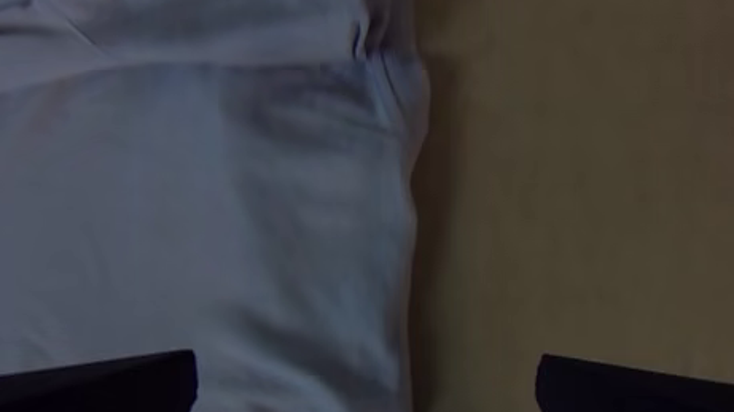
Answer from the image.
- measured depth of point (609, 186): 27.8 cm.
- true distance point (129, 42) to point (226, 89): 7.2 cm.
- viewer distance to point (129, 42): 29.4 cm.
